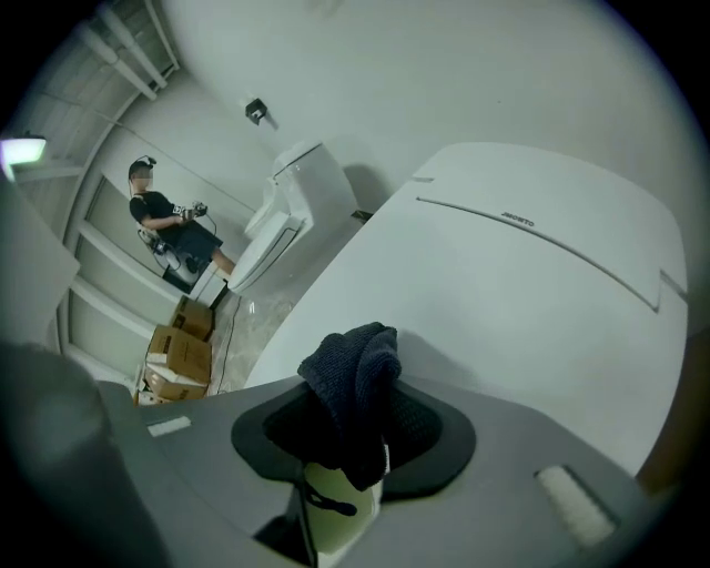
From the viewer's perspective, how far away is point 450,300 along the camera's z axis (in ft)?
0.418

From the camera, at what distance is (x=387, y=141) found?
0.471 meters

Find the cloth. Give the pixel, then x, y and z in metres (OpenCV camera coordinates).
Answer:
[356, 388], at (0.001, 0.056, 0.086)

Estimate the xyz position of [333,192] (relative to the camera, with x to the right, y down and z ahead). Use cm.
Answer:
(-8.6, -38.0, 60.1)

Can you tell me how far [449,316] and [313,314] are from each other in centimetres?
15.9

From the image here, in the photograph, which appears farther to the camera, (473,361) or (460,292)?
(460,292)

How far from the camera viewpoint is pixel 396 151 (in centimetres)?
48.6

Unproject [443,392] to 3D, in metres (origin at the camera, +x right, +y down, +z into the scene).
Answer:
(0.043, 0.051, 0.069)

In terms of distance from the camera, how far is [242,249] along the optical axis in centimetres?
207.4

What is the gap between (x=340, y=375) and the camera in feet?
0.285

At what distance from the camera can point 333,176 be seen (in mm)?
569

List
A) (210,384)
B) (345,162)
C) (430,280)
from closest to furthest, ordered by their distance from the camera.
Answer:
(430,280), (345,162), (210,384)

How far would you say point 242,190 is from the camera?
5.590 feet

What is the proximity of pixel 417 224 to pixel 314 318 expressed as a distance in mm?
174

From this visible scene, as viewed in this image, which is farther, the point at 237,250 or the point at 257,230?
the point at 237,250

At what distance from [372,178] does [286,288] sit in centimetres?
69.5

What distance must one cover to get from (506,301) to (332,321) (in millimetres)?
168

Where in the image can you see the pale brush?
(340, 508)

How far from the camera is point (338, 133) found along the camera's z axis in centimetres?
59.7
